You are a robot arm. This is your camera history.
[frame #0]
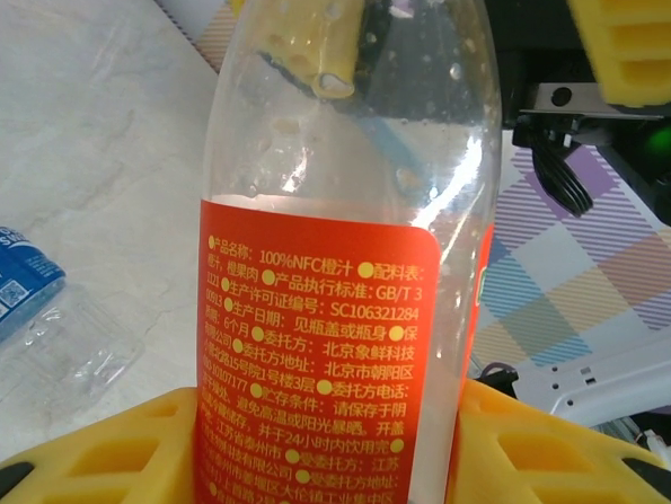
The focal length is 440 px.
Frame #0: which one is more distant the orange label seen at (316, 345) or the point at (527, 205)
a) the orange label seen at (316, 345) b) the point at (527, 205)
b)

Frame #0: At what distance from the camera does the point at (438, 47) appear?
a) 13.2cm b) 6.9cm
b)

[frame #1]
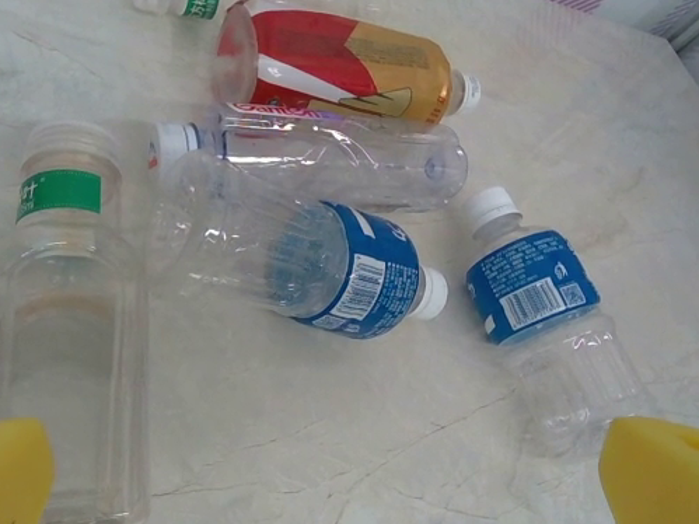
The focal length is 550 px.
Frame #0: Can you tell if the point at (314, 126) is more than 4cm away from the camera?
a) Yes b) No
a)

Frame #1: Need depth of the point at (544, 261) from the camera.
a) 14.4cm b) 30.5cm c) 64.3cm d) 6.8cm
b)

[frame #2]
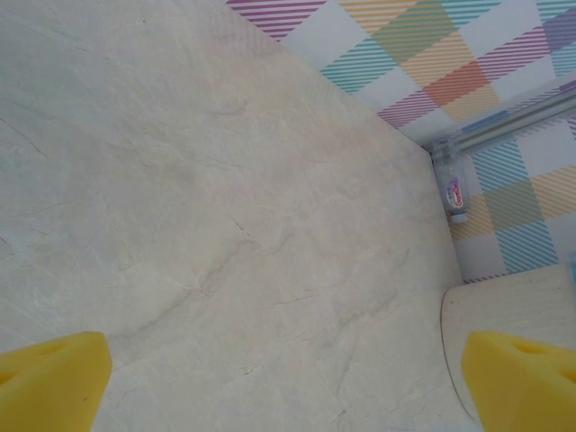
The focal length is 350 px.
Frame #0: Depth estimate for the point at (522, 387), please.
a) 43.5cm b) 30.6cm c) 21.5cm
a)

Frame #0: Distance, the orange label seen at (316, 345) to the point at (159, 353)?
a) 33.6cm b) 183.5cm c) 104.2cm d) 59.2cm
a)

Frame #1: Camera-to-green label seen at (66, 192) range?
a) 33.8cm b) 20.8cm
b)

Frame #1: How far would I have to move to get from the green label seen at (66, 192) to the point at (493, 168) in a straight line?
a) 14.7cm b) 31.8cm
b)

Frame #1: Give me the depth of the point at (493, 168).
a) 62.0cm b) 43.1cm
b)

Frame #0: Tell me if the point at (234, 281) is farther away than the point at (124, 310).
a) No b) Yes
a)

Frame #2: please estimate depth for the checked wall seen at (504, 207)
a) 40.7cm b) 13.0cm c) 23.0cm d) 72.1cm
d)

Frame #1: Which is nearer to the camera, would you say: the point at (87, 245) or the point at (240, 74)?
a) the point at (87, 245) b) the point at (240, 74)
a)

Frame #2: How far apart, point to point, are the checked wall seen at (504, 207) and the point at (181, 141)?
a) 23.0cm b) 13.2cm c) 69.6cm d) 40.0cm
c)

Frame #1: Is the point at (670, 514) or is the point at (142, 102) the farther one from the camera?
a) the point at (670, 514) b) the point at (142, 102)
b)

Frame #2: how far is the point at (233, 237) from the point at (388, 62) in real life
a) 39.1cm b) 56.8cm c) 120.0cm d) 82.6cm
a)

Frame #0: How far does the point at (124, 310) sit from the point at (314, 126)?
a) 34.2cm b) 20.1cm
a)

